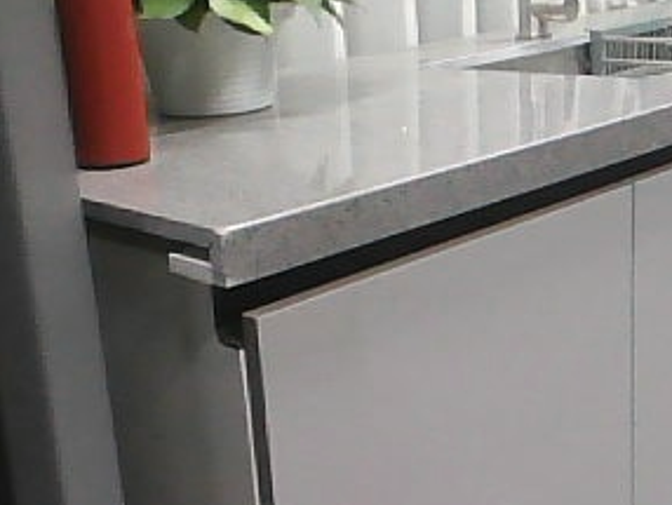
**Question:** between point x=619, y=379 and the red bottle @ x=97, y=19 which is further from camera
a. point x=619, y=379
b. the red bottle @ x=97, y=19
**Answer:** a

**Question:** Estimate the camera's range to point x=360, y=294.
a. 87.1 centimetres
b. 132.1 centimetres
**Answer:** a

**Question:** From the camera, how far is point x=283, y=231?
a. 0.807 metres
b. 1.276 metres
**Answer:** a

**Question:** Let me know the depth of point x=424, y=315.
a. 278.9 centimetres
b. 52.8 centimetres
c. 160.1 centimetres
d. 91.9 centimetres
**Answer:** d

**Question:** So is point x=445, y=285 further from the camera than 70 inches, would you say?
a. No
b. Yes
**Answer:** a

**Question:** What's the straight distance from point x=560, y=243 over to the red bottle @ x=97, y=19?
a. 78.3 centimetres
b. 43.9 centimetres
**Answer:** b

